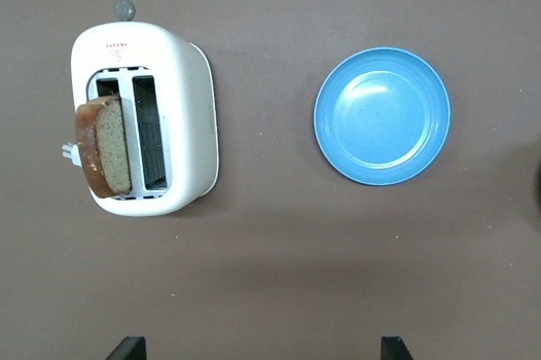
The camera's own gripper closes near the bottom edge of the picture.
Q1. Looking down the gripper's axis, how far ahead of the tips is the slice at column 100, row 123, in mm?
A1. 244 mm.

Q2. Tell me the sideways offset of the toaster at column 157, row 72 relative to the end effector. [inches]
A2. Left 5.4 in.

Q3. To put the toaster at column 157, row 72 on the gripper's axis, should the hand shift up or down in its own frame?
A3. Up.

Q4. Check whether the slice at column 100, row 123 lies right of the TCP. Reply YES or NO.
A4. NO.

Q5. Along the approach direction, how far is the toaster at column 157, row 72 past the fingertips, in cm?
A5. 29.2 cm.

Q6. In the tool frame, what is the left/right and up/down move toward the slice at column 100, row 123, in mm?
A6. Left 181 mm; up 112 mm.

